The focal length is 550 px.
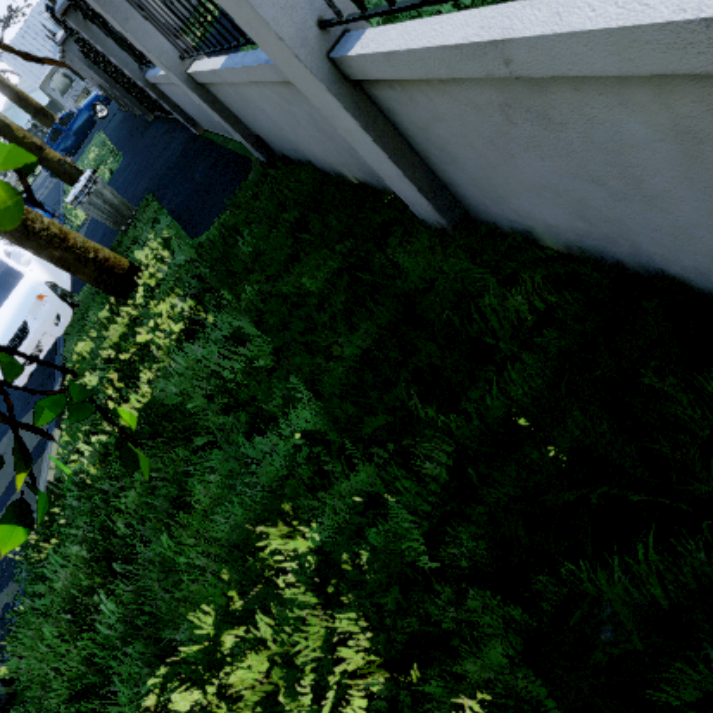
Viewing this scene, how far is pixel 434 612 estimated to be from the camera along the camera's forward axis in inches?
81.5

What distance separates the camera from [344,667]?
89.2 inches

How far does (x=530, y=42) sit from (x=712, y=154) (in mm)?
550

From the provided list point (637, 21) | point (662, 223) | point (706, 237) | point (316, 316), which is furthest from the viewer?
point (316, 316)

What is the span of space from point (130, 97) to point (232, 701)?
47.9ft

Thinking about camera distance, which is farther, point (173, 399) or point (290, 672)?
point (173, 399)

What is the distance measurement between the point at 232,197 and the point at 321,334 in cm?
341

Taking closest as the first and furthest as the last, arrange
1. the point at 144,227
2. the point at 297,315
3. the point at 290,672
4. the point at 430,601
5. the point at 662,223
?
1. the point at 662,223
2. the point at 430,601
3. the point at 290,672
4. the point at 297,315
5. the point at 144,227

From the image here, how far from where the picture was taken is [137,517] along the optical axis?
13.8 ft

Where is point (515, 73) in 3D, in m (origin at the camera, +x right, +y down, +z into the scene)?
(0.47, -0.84, 1.67)

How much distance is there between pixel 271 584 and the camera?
8.97 feet

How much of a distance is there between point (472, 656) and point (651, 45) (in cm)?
187

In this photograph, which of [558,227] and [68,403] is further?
[558,227]

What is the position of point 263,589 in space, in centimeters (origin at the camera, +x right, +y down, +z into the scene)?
(-47, 117, 273)

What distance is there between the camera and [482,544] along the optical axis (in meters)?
2.10

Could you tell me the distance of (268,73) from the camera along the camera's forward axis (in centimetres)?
354

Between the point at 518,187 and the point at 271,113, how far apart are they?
286 cm

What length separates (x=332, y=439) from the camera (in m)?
2.92

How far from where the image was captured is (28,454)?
1.18m

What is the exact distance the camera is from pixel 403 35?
209 centimetres

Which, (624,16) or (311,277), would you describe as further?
(311,277)

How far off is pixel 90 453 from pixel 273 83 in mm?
3515

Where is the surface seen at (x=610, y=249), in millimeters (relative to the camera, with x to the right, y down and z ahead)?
(1056, -443, 2326)
